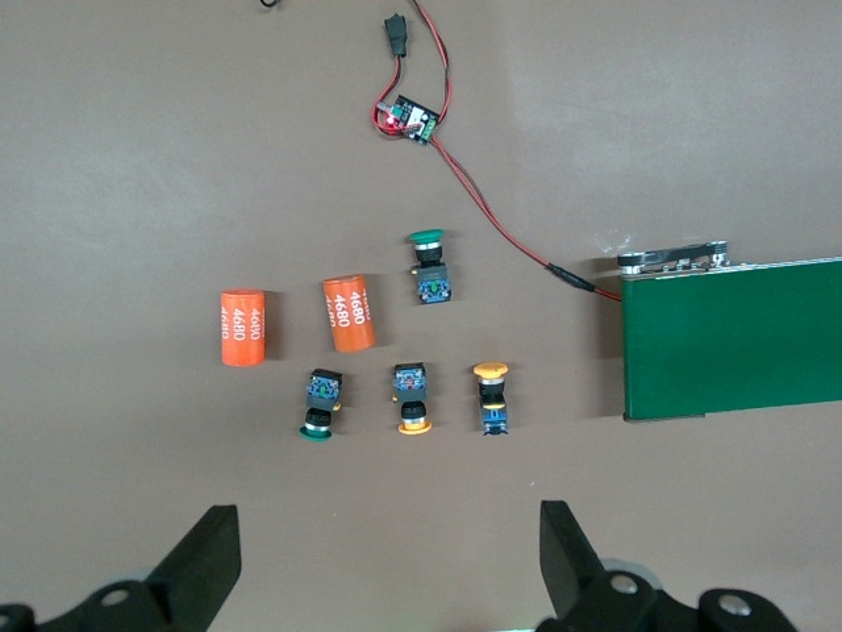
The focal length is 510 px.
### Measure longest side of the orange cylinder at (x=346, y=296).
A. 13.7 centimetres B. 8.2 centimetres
B

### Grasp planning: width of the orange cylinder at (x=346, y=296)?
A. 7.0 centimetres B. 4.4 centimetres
B

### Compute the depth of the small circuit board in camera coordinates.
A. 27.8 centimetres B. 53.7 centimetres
B

